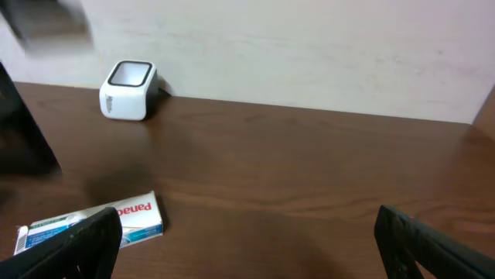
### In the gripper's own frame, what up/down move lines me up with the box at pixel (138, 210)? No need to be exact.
down: 4 inches

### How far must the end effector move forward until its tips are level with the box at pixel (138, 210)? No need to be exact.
approximately 5 inches

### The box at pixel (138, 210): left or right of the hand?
left

